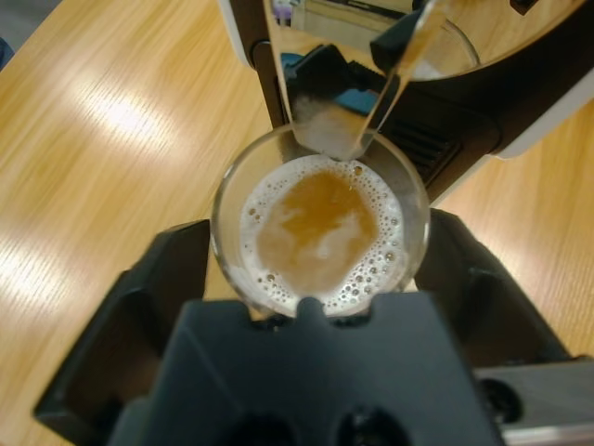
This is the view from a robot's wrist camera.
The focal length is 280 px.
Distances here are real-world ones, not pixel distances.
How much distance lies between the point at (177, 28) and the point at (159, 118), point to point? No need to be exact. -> Approx. 98 millimetres
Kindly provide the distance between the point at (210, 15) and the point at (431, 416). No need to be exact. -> Approx. 338 millimetres
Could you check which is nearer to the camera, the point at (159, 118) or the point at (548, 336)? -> The point at (548, 336)
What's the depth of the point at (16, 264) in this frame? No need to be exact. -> Approx. 205 millimetres
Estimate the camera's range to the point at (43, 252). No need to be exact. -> Approx. 207 millimetres
